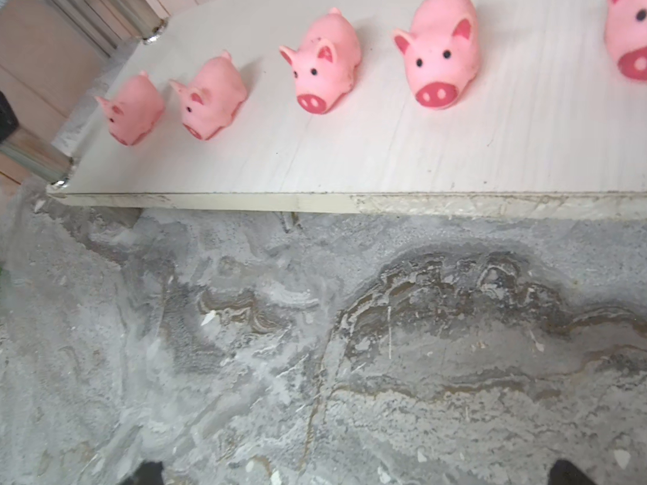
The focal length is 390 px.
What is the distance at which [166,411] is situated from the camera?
26.3 centimetres

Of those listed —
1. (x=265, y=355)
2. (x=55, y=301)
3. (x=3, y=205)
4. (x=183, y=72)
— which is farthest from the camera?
(x=3, y=205)

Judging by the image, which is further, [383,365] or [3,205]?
[3,205]

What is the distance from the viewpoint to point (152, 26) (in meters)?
0.411

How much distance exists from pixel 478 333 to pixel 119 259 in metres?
0.333

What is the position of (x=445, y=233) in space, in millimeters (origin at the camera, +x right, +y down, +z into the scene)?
(70, -4, 218)

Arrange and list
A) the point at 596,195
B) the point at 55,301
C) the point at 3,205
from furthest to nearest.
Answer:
the point at 3,205 > the point at 55,301 > the point at 596,195

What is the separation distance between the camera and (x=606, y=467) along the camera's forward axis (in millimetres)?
135

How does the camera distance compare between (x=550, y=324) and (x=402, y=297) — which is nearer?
(x=550, y=324)

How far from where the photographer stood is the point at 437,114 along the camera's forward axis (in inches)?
6.87

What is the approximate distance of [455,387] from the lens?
6.96 inches

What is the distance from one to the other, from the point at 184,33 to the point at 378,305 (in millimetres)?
313

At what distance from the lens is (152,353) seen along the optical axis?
298 mm

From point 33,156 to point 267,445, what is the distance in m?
0.289

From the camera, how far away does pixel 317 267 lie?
0.841 feet

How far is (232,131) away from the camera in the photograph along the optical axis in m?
0.257

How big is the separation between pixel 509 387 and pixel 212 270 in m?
0.224

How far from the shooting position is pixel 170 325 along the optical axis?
0.303 metres

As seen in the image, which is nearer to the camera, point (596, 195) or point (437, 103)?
point (596, 195)

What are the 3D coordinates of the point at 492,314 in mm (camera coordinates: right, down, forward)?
(83, 33, 184)

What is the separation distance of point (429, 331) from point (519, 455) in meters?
0.065

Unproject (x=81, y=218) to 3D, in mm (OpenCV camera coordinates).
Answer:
(-268, -24, 471)

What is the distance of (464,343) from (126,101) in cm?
27.9
